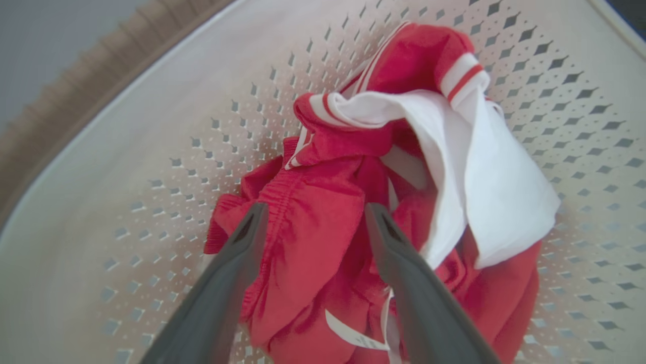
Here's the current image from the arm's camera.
Q1. Report the point-to-point distance between pixel (545, 165) and the basket wall at (151, 152).
A1. ~9.3 inches

Q2. depth from camera for the basket wall at (151, 152)
A2. ~4.5 inches

Q3. Guess how far pixel (146, 196) is from the lens.
A3. ~5.1 inches

Q4. pixel (545, 165) further from lens than pixel (525, 51)
A4. yes

Q5. Give the 3D distance separating pixel (190, 164) and pixel (146, 196).
A5. ~1.1 inches

Q6. how far away is pixel (190, 164) from the camera in this shot
A6. ~5.5 inches

Q7. Find the distance between pixel (510, 54) and the camera.
A7. ~5.5 inches

Q8. Estimate the camera's range to pixel (131, 321).
A8. ~5.5 inches

